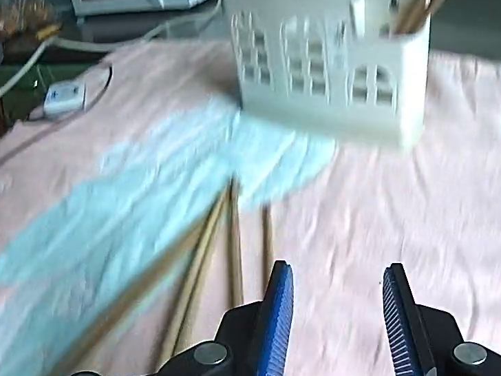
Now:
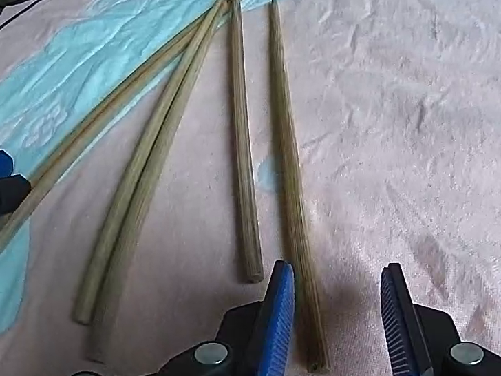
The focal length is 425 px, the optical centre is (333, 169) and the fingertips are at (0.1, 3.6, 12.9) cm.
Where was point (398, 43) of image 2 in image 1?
[368, 270]
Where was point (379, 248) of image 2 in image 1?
out of view
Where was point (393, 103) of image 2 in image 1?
[358, 336]
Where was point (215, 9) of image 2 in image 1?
[217, 207]
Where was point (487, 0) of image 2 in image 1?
[451, 214]
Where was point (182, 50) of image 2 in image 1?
[191, 252]
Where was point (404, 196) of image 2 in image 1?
out of view
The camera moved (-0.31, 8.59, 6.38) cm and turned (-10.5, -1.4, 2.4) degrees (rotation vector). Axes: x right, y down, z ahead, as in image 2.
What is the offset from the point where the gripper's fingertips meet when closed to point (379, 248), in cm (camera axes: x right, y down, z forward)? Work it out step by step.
Same point in image 1: out of view, so can't triangulate
Depth by eye ~ 15.0 cm
Right of the camera = (x - centre x) * depth / focal length = (379 - 333) * 15.0 / 425 = 1.6 cm
Down from the camera = (y - centre y) * depth / focal length = (248 - 169) * 15.0 / 425 = 2.8 cm
Offset = (right, down, depth) - fingertips = (1.6, 2.8, 15.0) - (0.1, 3.6, 12.9) = (1.5, -0.8, 2.1) cm
Between the fingers? no
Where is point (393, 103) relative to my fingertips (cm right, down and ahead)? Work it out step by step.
Same point in image 1: (358, 336)
Lens distortion: too large to triangulate
Depth by eye ~ 19.7 cm
Right of the camera = (x - centre x) * depth / focal length = (393 - 333) * 19.7 / 425 = 2.8 cm
Down from the camera = (y - centre y) * depth / focal length = (103 - 169) * 19.7 / 425 = -3.1 cm
Offset = (right, down, depth) - fingertips = (2.8, -3.1, 19.7) - (0.1, 3.6, 12.9) = (2.7, -6.7, 6.8) cm
Between the fingers? no
